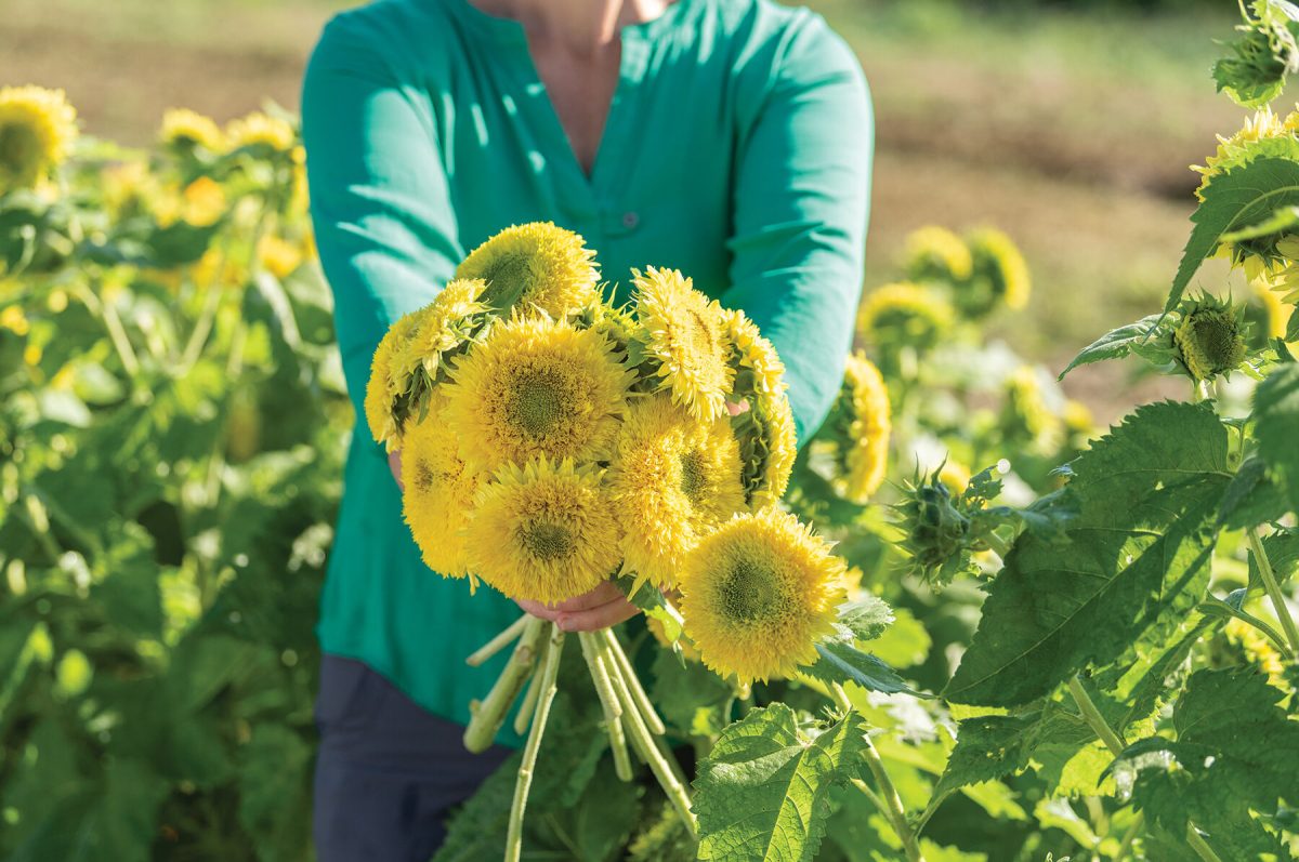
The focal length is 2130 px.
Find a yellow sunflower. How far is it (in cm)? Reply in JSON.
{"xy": [670, 485], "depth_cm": 134.3}
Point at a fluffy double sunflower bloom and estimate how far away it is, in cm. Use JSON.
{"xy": [760, 596], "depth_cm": 133.9}
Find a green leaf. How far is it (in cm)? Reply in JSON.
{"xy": [1105, 558], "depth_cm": 132.4}
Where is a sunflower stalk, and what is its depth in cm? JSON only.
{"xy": [656, 758], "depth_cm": 148.4}
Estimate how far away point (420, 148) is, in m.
1.78
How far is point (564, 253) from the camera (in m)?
1.40
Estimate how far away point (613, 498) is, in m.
1.33
